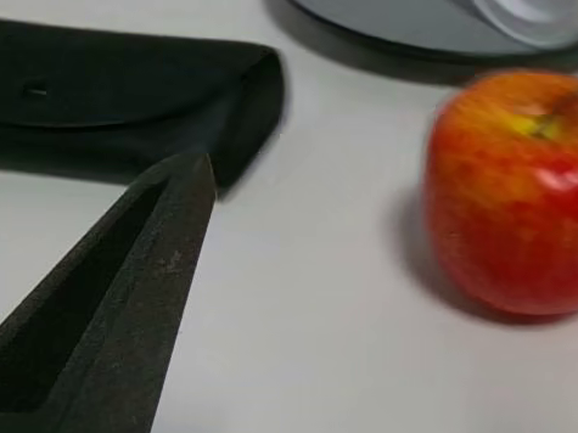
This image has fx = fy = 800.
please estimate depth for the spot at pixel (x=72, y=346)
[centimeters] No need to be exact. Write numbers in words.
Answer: ten centimetres
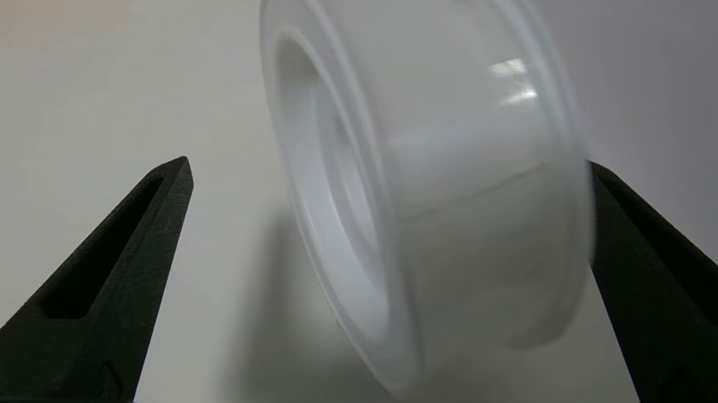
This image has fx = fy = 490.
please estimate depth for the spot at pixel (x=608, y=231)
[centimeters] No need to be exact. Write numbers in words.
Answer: eleven centimetres
